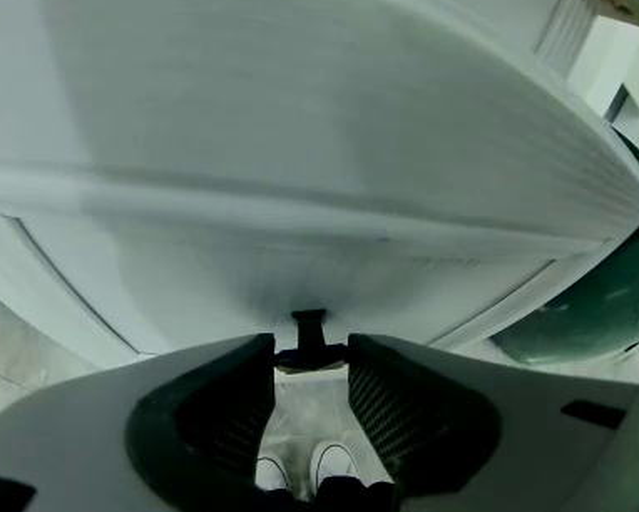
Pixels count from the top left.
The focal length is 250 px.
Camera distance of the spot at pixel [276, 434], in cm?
roughly 44.0 cm

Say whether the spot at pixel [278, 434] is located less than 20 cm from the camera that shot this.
nope

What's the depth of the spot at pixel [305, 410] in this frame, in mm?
roughly 462 mm

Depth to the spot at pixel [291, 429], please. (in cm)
roughly 44.7 cm

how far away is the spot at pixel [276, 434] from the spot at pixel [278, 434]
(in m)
roughly 0.003 m

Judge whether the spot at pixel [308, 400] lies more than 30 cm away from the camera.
yep

